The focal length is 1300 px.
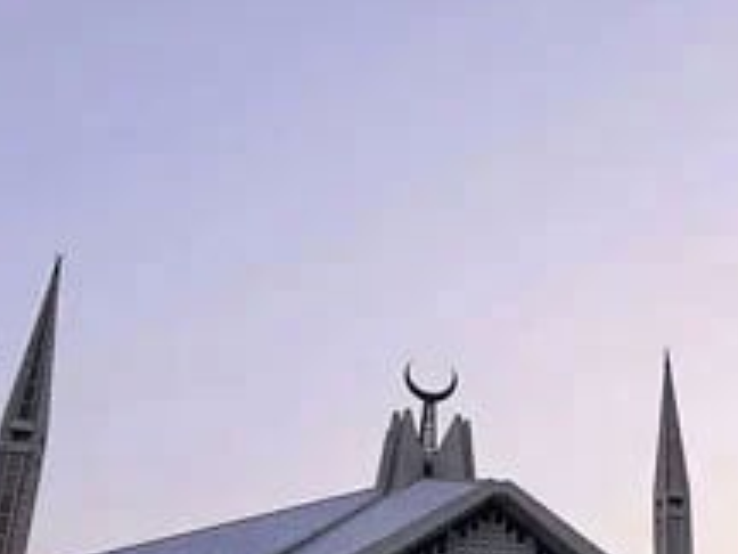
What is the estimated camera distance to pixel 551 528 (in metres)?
28.1

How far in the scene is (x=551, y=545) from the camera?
93.4 ft

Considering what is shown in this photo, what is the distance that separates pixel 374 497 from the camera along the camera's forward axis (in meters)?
34.0

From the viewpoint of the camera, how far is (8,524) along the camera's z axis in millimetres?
54348

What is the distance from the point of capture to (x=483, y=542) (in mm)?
28449

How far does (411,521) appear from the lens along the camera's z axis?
2702cm

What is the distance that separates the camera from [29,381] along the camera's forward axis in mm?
57943

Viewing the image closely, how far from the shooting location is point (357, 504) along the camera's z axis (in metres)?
34.0

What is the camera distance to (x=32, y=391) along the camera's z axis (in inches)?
2275
